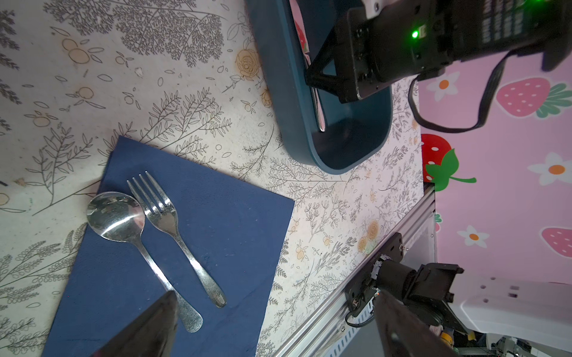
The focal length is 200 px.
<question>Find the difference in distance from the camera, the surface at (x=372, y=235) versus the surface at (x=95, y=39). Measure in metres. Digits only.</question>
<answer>0.256</answer>
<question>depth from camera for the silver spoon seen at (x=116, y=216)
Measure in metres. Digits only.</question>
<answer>0.163</answer>
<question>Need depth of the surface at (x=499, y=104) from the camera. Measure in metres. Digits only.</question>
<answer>0.407</answer>
